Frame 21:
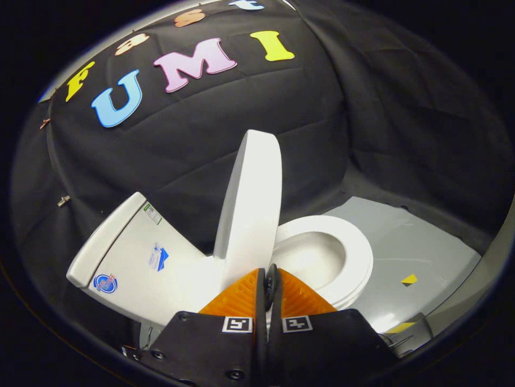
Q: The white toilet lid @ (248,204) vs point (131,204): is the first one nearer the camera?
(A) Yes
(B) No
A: A
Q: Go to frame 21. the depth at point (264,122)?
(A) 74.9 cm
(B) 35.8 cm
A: A
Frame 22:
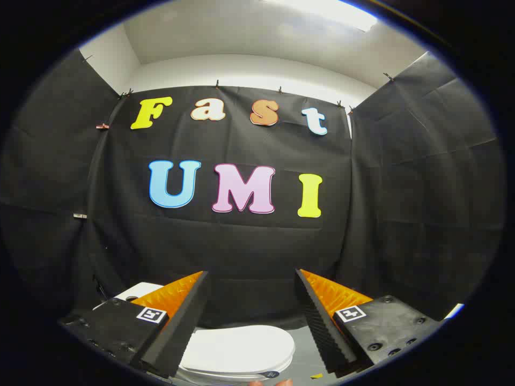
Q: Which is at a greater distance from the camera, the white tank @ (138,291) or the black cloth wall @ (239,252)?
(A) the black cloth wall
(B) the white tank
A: A
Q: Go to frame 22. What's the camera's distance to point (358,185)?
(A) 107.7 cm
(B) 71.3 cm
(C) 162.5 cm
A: A
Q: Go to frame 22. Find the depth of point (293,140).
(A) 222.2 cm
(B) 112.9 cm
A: B
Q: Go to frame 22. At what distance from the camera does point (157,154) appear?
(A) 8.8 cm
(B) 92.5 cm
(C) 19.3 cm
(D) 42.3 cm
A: B
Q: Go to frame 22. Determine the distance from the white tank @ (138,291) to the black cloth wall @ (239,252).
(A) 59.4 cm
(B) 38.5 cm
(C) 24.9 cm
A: A
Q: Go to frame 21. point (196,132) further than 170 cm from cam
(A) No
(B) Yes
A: A
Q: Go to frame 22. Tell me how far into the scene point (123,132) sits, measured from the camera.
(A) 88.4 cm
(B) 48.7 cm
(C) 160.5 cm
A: A
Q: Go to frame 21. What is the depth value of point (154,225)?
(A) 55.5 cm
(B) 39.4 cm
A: B
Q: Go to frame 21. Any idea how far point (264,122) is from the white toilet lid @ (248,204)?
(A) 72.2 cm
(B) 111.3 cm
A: A
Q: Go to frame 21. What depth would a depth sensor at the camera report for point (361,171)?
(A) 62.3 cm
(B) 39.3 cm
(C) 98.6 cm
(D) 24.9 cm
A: C
